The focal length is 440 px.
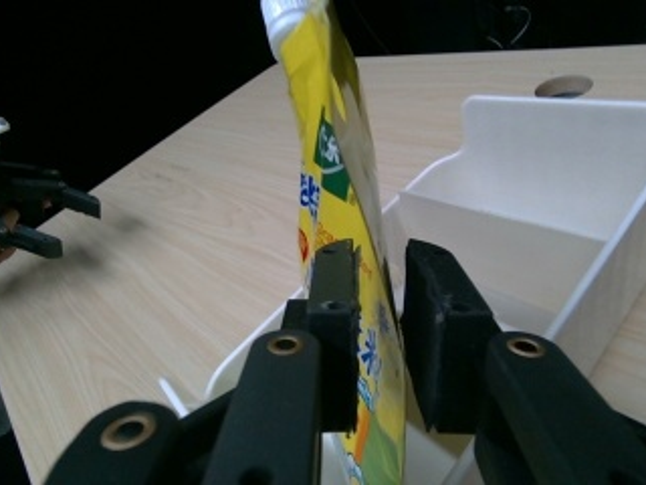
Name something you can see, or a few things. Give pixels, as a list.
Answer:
- yellow spouted pouch (338,160)

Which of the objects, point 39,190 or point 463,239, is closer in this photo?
point 463,239

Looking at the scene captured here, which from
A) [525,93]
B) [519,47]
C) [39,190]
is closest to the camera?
[525,93]

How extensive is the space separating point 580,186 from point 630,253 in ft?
0.27

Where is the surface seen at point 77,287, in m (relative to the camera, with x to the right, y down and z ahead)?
(-0.256, 0.048, 0.465)

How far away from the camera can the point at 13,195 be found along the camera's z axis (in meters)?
0.46

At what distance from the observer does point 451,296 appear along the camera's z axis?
0.08m

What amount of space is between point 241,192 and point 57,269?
234 mm

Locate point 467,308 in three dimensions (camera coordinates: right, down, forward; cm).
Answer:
(2.5, 1.1, 7.5)

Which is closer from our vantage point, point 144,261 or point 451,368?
point 451,368

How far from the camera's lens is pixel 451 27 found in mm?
1412

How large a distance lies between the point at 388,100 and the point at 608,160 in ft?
1.11

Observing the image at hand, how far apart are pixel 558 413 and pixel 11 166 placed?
1.827 feet

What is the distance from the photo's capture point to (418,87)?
519 millimetres

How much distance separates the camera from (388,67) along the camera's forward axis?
23.63 inches

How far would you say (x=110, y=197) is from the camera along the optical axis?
2.053 feet

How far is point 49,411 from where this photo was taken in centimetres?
33.8

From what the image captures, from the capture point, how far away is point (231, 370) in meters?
0.23
